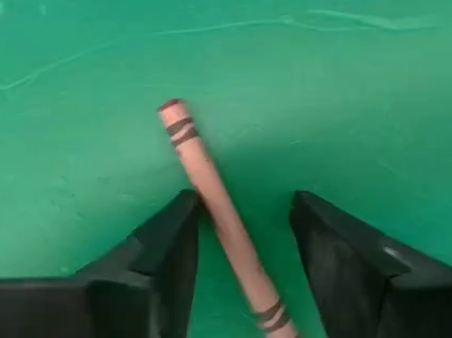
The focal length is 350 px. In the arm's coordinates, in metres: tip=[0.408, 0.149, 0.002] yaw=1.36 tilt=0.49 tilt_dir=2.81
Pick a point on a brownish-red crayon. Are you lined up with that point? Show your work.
Brownish-red crayon: pixel (207, 184)
Spot straight below the gripper: (247, 208)
Offset right in the image: about -0.013 m
Offset up in the image: about 0.007 m
Image right, in the arm's axes = (cos(yaw), sin(yaw)) = (cos(1.36), sin(1.36)) = (0.209, 0.978)
Image up, in the arm's axes = (-sin(yaw), cos(yaw)) = (-0.978, 0.209)
Move = offset right * image right + offset up * image up = -0.013 * (0.209, 0.978) + 0.007 * (-0.978, 0.209) = (-0.010, -0.011) m
Target = tip + move = (0.408, 0.149) + (-0.010, -0.011) = (0.398, 0.138) m
Distance to move = sqrt((-0.010)^2 + (-0.011)^2) = 0.015 m
Lined up (within 0.02 m)? 0.015 < 0.02, so yes
